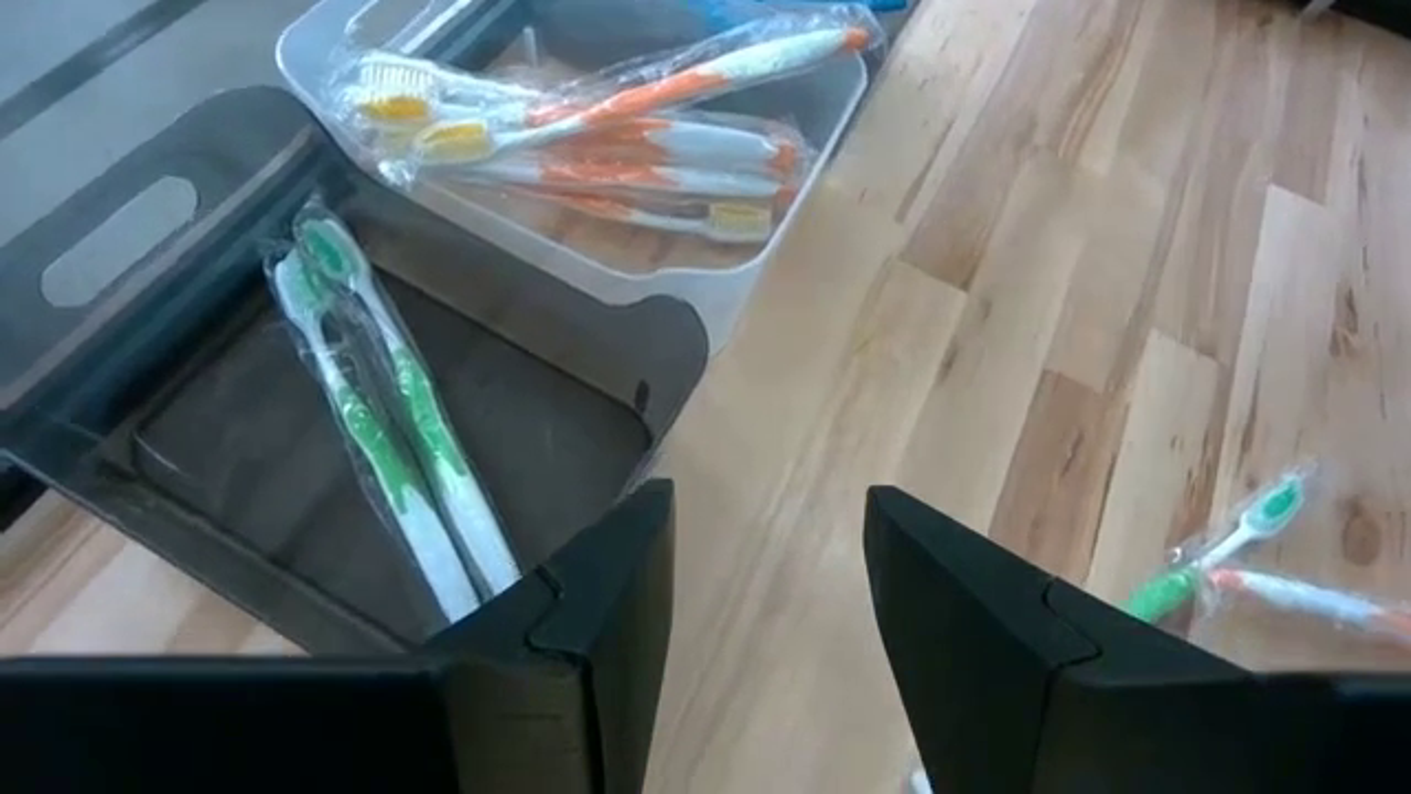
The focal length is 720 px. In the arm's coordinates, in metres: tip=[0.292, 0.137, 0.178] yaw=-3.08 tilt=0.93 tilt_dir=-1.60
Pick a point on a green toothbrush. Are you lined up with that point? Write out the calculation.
Green toothbrush: at (305, 298)
Going straight down, the gripper lands at: (688, 716)
Offset right in the picture ≈ -0.157 m
Offset up in the picture ≈ 0.144 m
Picture right, in the arm's axes = (cos(yaw), sin(yaw)) = (cos(-3.08), sin(-3.08)) = (-0.998, -0.062)
Picture up, in the arm's axes = (-sin(yaw), cos(yaw)) = (0.062, -0.998)
Move = offset right × picture right + offset up × picture up = -0.157 × (-0.998, -0.062) + 0.144 × (0.062, -0.998) = (0.166, -0.134) m
New position = tip + move = (0.292, 0.137) + (0.166, -0.134) = (0.458, 0.003) m
Length of the move = √(0.166² + (-0.134)²) = 0.213 m
Lined up (within 0.02 m)? 0.213 ≥ 0.02, so no
